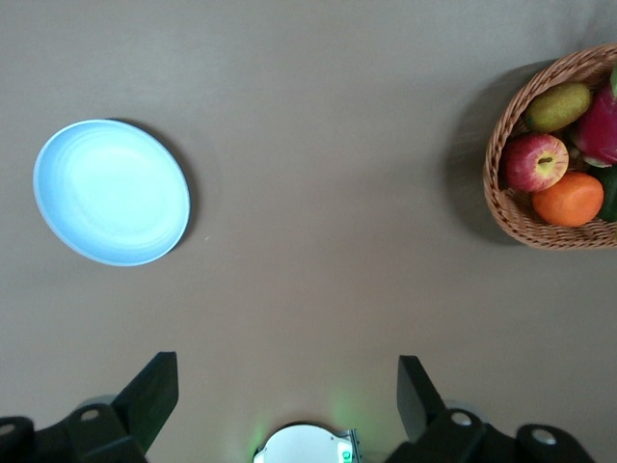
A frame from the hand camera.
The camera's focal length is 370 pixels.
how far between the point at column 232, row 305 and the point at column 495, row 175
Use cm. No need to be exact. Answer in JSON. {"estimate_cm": 41}
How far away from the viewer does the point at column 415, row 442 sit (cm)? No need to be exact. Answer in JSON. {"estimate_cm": 9}
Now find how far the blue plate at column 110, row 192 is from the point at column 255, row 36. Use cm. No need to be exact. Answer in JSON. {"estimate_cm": 28}
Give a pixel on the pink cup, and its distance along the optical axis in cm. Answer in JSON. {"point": null, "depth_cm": null}
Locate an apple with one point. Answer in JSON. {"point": [535, 162]}
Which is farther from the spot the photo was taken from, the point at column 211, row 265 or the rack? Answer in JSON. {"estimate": null}
